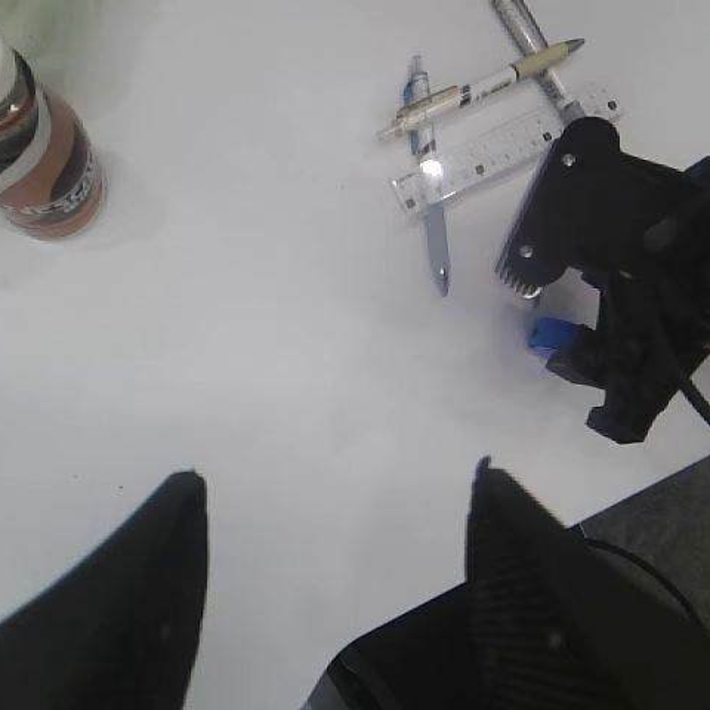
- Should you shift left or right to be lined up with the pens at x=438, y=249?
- Should be right.
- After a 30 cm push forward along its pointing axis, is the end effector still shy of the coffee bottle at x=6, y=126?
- No.
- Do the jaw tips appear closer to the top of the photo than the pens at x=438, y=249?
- No.
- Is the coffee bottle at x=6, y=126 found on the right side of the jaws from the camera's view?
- No.
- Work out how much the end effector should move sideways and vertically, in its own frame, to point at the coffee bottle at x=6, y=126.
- It's 12.6 cm to the left and 4.5 cm up.
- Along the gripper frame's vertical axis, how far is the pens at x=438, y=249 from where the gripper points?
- The TCP, moving up or down in the tool frame to center on the pens at x=438, y=249, needs to go 3.8 cm down.
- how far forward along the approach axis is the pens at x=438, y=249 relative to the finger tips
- It's 32.4 cm.
